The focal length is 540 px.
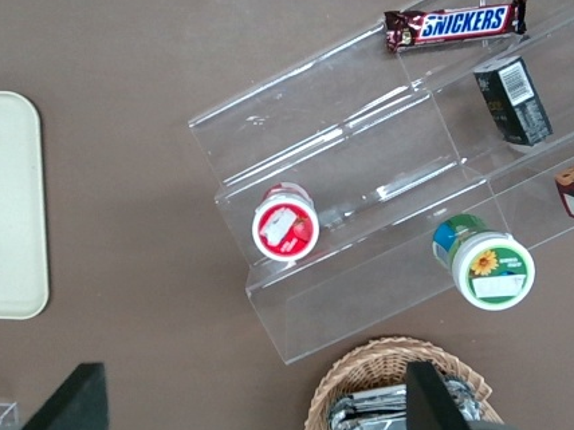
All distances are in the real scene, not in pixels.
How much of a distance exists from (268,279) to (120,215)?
7.86 inches

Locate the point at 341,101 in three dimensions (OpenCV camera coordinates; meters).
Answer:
(0.056, -0.118, 0.545)

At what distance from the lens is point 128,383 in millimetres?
632

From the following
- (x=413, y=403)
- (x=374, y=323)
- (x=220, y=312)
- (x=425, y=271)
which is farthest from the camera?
(x=220, y=312)

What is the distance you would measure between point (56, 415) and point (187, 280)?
488 millimetres

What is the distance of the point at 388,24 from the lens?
50.0cm

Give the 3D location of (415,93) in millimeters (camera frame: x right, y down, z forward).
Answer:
(132, -126, 540)

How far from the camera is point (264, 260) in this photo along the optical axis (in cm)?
53.5

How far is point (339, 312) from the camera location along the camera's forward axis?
0.515m

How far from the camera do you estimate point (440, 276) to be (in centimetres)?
50.1

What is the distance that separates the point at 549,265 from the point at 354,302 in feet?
0.756

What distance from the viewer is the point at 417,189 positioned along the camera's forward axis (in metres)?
0.561

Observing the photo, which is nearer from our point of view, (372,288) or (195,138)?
(372,288)

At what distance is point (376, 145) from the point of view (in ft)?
1.828

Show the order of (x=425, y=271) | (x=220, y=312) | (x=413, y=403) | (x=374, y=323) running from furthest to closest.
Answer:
(x=220, y=312)
(x=374, y=323)
(x=425, y=271)
(x=413, y=403)

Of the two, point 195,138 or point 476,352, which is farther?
point 476,352

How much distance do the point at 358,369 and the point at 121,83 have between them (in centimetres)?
40.1

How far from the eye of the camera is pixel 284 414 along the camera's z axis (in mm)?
634

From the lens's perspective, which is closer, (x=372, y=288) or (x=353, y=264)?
(x=372, y=288)

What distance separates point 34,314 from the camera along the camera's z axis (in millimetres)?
615

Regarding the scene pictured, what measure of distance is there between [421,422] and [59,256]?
1.812 ft

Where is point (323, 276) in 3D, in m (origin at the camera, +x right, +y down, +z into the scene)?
(0.040, 0.066, 0.579)

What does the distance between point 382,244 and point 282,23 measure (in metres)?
0.253
